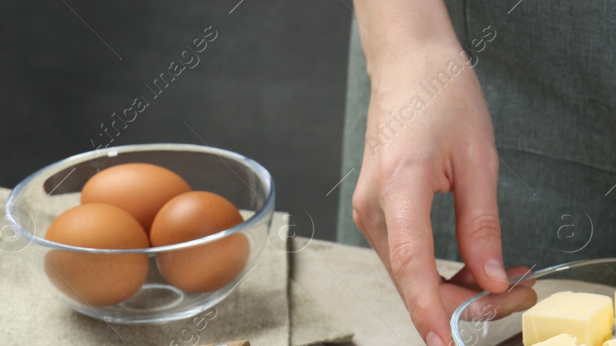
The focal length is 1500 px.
The range from the camera to the brown egg at column 134, row 189 is 30.8 in.
The estimated distance from pixel column 307, row 319 to the brown egg at column 134, row 189 is 4.5 in.
The distance between the lens and pixel column 525, row 83 is 32.9 in.
The distance between the lens and pixel column 307, row 319 is 30.3 in.
The depth of pixel column 538, row 83 is 32.7 in.
Going straight from pixel column 598, row 106 to pixel column 525, row 83 covers 1.8 in.
Pixel column 598, row 106 appears at a camera distance of 32.1 in.
